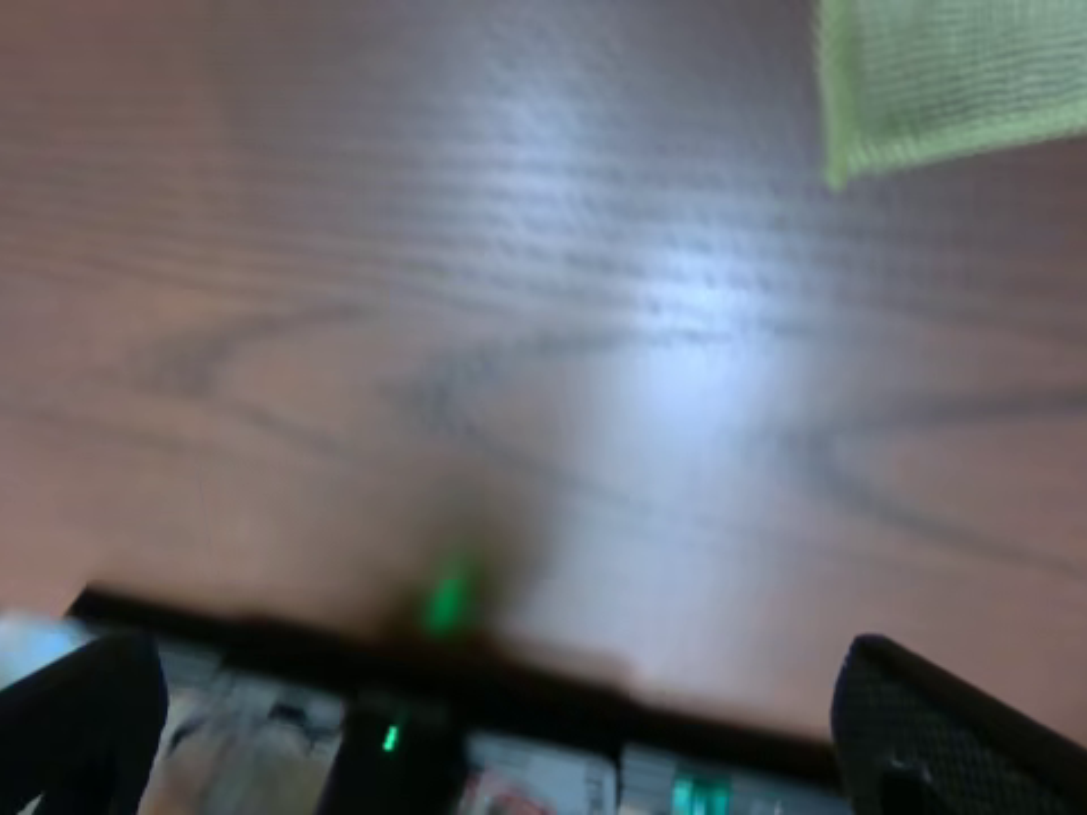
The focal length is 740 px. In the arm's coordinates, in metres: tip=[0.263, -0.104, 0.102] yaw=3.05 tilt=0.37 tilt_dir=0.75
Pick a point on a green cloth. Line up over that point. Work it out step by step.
Green cloth: pixel (961, 78)
Where the gripper would land: (608, 243)
Offset right in the image ≈ 0.061 m
Offset up in the image ≈ 0.046 m
Image right, in the arm's axes = (cos(yaw), sin(yaw)) = (cos(3.05), sin(3.05)) = (-0.996, 0.091)
Image up, in the arm's axes = (-sin(yaw), cos(yaw)) = (-0.091, -0.996)
Move = offset right × image right + offset up × image up = 0.061 × (-0.996, 0.091) + 0.046 × (-0.091, -0.996) = (-0.065, -0.040) m
Goal = tip + move = (0.263, -0.104) + (-0.065, -0.040) = (0.198, -0.144) m
Length of the move = √((-0.065)² + (-0.040)²) = 0.076 m
Already lined up (within 0.02 m)? 0.076 ≥ 0.02, so no
